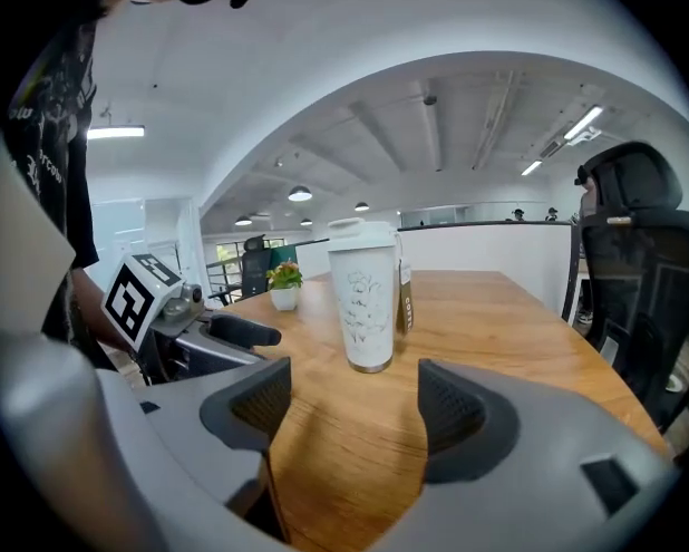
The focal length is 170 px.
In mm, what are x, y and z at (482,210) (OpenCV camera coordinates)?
(4368, -2119, 4239)

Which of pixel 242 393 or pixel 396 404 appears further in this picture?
pixel 396 404

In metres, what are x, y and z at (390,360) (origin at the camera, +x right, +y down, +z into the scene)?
(0.065, 0.121, 0.220)

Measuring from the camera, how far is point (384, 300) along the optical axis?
187 mm

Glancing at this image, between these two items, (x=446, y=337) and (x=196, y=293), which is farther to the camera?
(x=446, y=337)

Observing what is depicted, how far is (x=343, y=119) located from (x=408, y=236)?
11.160 feet

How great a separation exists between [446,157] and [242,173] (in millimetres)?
5342

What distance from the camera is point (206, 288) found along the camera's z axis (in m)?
2.894

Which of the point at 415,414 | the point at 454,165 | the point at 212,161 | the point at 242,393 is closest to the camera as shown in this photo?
the point at 242,393

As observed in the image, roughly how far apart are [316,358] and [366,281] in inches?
6.69

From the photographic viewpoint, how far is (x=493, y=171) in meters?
3.667

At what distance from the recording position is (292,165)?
13.140ft

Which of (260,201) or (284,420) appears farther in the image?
(260,201)

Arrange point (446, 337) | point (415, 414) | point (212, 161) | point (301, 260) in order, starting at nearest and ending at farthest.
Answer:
point (415, 414), point (446, 337), point (301, 260), point (212, 161)

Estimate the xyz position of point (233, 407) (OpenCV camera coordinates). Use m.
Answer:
(-0.040, 0.047, 0.045)

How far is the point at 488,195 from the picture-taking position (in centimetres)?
398.5

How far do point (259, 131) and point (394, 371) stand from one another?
2.381 metres

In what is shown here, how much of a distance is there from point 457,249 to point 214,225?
615.2 centimetres

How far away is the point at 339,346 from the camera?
29.0 centimetres

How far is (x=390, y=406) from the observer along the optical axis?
0.157 metres

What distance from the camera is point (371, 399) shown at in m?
0.171

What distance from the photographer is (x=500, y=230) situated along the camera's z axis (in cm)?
63.1

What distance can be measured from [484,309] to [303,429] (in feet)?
1.457
